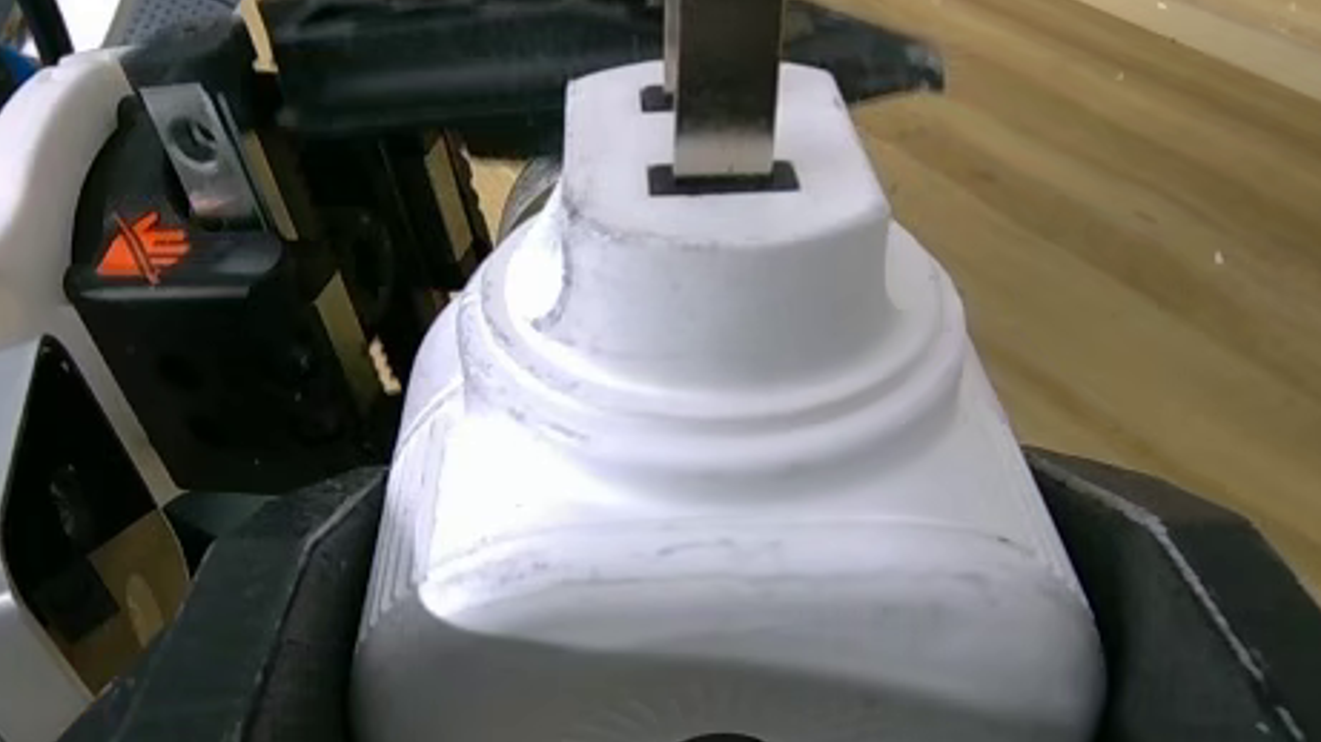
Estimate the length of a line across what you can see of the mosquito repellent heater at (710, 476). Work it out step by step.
Real size ~ 5.0 cm
Edges: (365, 620), (979, 365)
Size in the image = sqrt((979 - 365)**2 + (620 - 365)**2) = 665 px
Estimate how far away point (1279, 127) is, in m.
0.260
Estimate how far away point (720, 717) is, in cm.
7.5
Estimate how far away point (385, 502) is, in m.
0.086
